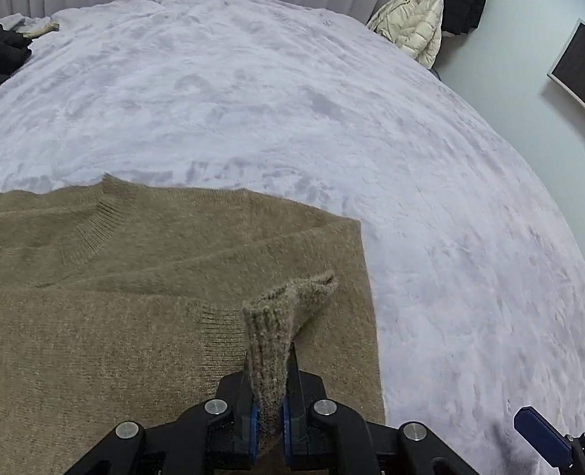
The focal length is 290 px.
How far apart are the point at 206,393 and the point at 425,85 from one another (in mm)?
707

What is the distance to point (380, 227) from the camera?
221 millimetres

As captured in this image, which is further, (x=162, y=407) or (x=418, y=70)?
(x=418, y=70)

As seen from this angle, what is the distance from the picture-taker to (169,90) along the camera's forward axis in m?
0.278

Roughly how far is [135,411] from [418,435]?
0.117 m

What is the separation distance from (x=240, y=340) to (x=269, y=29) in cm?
61.1

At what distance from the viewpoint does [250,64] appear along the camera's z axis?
1.157 ft

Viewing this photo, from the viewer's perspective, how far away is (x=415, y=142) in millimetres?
321

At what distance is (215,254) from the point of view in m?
0.161

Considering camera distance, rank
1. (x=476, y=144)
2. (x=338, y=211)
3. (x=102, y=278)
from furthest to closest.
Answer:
(x=476, y=144) → (x=338, y=211) → (x=102, y=278)

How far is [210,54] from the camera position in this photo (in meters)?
0.370

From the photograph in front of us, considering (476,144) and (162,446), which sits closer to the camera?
(162,446)

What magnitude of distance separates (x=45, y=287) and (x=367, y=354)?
0.191m

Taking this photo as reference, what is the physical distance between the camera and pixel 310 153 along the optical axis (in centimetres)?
25.0

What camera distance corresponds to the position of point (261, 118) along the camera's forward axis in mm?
269

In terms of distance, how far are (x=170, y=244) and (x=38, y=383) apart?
0.114m

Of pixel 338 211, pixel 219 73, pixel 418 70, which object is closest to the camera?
pixel 338 211

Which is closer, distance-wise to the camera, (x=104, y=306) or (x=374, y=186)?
(x=104, y=306)

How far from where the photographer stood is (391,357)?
0.514 feet

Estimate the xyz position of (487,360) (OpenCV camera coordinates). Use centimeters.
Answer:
(15.7, 8.9, 17.2)

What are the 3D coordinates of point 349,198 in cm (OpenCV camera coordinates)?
(4.6, -3.3, 23.0)

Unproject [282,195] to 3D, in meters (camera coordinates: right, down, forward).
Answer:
(-0.007, -0.031, 0.215)

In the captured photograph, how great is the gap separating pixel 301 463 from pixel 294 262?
115 millimetres
